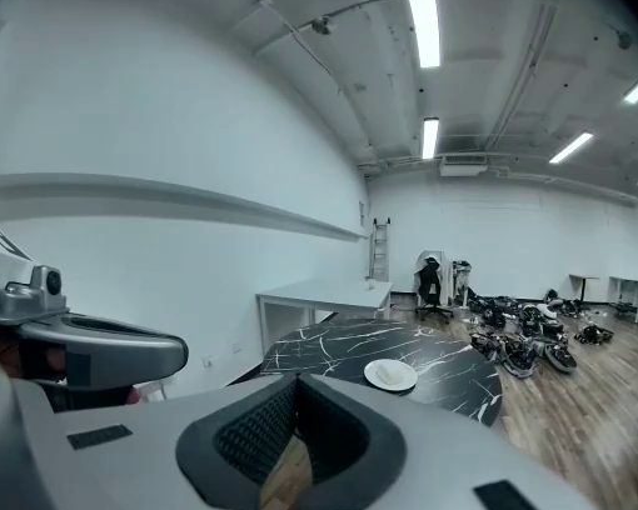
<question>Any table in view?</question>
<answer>yes</answer>
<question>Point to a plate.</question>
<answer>column 390, row 374</answer>
